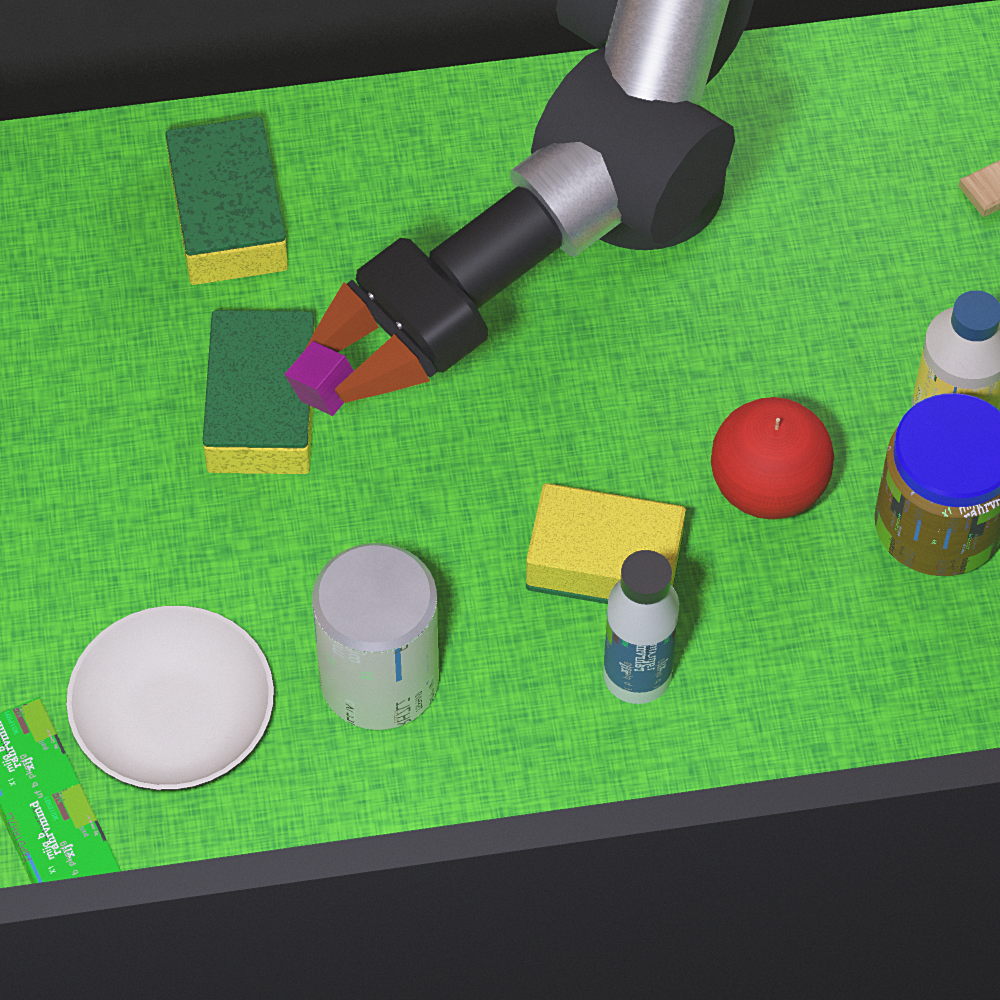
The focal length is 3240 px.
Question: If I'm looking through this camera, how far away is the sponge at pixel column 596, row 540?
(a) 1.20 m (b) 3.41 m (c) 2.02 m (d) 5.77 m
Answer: (c)

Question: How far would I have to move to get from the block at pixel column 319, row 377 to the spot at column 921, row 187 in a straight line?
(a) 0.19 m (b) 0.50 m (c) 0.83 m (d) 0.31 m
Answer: (b)

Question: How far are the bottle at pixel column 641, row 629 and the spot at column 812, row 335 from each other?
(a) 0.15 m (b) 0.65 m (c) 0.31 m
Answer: (c)

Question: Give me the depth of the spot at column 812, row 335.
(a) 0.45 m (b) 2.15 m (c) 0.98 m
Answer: (b)

